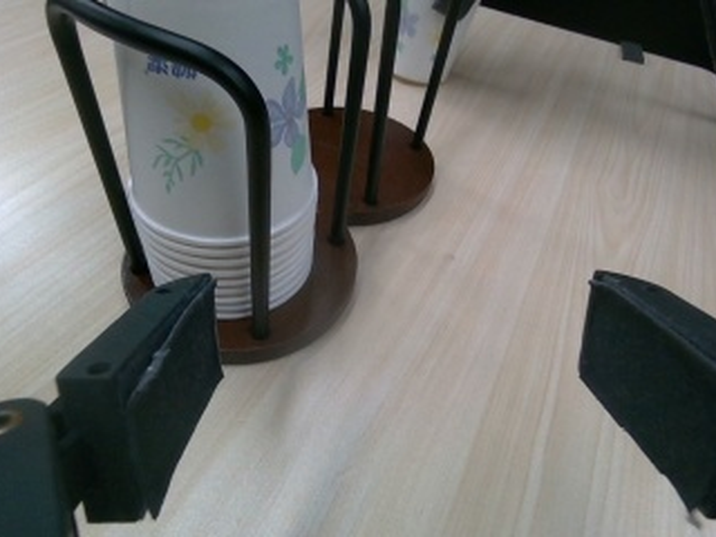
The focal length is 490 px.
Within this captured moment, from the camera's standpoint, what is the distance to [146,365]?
2.76 inches

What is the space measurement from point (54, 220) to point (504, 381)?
23.1 centimetres

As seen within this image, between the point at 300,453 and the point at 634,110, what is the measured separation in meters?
0.385

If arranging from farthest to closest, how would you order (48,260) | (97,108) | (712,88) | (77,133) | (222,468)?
1. (712,88)
2. (77,133)
3. (48,260)
4. (222,468)
5. (97,108)

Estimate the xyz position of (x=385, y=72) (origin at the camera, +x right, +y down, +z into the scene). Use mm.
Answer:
(12, -84, 208)

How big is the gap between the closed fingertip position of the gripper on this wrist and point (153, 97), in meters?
0.091

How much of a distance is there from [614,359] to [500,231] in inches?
7.77

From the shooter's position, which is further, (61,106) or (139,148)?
(61,106)

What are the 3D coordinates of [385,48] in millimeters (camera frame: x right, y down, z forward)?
(12, -91, 200)

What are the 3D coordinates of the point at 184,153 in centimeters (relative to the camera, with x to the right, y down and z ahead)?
(-5.2, -3.5, 14.6)

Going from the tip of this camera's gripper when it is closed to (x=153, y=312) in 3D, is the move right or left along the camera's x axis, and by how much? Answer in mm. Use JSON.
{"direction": "left", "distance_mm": 43}

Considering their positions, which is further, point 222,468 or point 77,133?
point 77,133

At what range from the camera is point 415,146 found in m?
0.302

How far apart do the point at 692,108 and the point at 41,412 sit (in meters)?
0.503

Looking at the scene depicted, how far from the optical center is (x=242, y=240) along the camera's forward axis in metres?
0.170

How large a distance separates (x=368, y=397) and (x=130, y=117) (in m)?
0.132

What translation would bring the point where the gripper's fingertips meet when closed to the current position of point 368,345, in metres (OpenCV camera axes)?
(-0.004, 0.026, 0.100)

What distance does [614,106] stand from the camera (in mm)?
400

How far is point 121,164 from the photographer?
0.278 metres

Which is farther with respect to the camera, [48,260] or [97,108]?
[48,260]

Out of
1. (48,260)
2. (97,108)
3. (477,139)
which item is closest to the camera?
(97,108)

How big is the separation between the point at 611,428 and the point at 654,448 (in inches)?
5.53

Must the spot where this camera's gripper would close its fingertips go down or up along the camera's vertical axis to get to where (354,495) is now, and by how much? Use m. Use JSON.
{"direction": "down", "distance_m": 0.072}

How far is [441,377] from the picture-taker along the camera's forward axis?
20.7 centimetres

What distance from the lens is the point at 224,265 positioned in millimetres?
175

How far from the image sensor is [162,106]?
0.453 ft

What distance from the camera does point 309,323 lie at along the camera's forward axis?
20.5 centimetres
